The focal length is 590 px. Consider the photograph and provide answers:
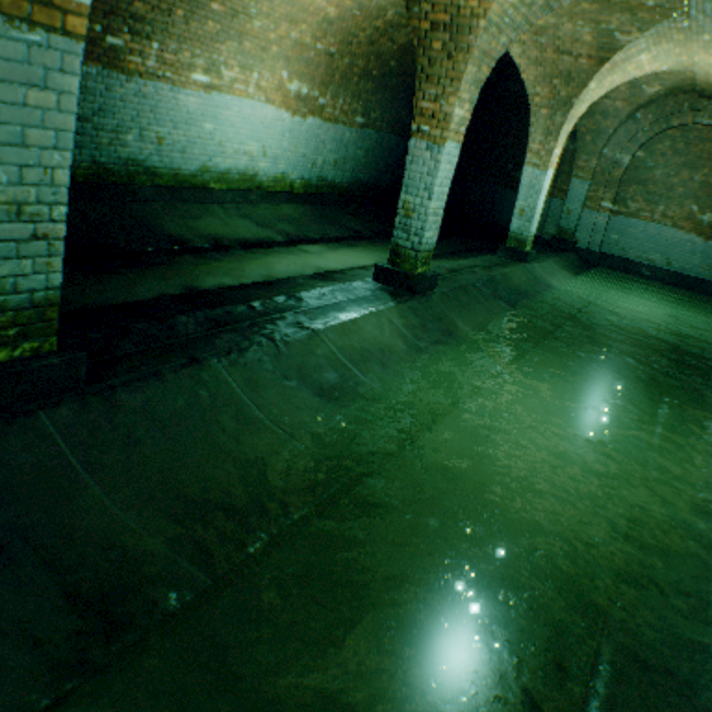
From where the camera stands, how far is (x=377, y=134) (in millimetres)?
14686

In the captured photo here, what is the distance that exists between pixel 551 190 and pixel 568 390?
10.6 m

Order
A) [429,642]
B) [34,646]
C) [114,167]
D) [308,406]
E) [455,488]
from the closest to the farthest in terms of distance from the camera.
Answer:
[34,646] → [429,642] → [455,488] → [308,406] → [114,167]

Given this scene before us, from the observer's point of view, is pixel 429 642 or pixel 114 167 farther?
pixel 114 167

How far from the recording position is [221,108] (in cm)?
1030

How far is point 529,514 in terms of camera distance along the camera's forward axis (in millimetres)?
4079

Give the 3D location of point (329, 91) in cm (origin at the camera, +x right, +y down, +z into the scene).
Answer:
(-54, -570, 1244)

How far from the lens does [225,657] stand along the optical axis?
270 centimetres

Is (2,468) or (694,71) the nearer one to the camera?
(2,468)

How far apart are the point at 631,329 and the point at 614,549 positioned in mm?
7077

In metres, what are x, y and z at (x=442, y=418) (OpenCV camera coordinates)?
(0.78, 0.53, 5.20)

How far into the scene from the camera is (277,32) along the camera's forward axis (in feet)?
34.0

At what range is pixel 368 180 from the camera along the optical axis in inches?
596

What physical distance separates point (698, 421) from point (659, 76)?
9.54m

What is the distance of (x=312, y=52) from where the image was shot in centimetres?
1136

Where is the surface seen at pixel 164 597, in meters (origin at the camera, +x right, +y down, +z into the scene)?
(-0.82, 1.04, 2.78)

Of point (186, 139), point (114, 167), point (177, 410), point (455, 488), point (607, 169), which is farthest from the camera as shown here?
point (607, 169)

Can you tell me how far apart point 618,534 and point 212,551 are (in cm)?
269

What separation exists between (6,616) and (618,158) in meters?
15.5

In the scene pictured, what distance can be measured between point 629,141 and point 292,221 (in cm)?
891

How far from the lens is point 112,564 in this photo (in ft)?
9.49

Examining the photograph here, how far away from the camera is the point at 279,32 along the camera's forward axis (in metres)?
10.4

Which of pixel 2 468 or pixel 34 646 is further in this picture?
pixel 2 468
